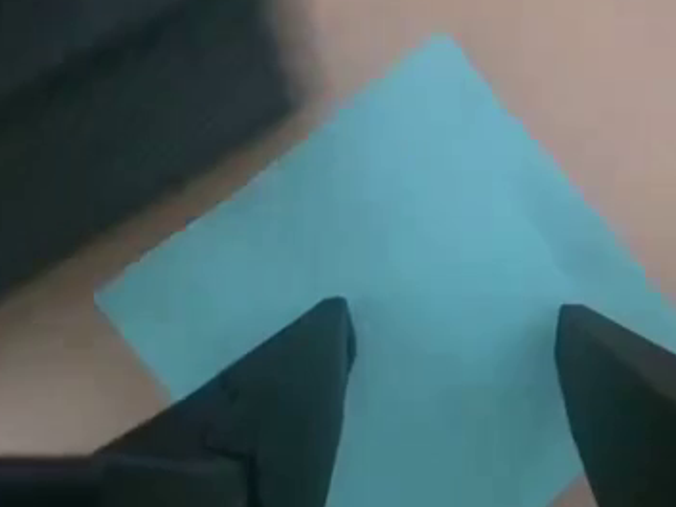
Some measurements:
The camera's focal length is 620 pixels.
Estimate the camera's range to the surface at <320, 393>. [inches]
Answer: 3.2
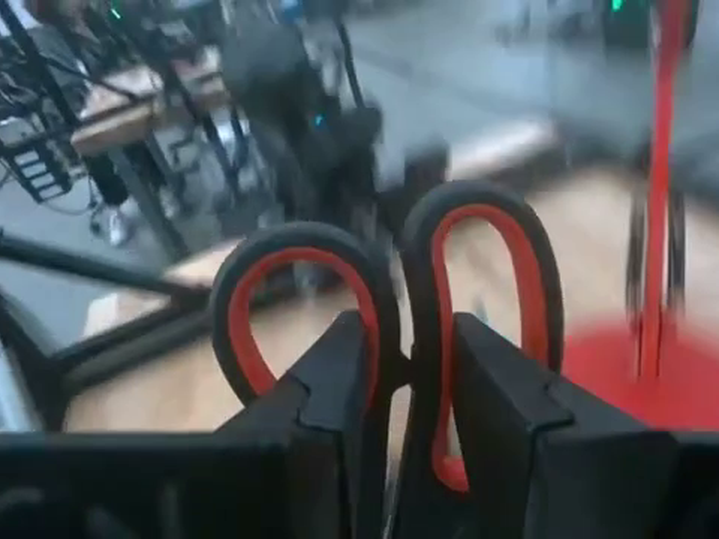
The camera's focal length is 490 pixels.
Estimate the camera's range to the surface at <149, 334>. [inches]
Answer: 22.5
